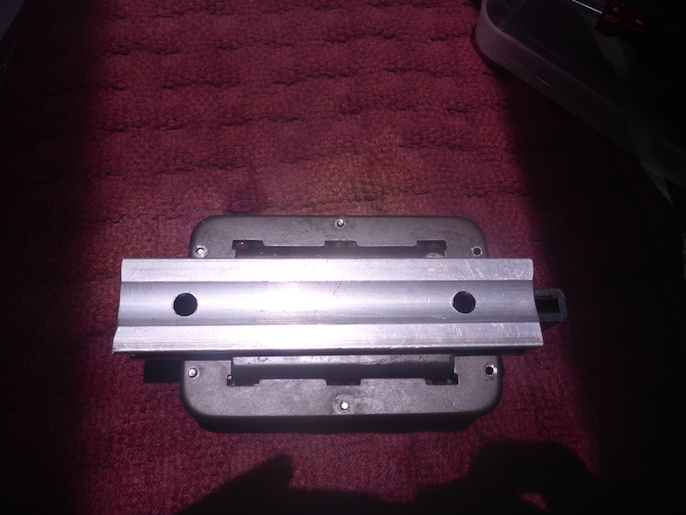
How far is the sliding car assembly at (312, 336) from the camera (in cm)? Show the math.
Edge pixels: (118, 316), (565, 316)
Physical size ≈ 22.9 cm
Size in pixels = 565 − 118 = 447 px
Focal length ≈ 550 px
Depth = focal length × physical size ÷ size in pixels = 550 × 22.9 ÷ 447 = 28.2 cm
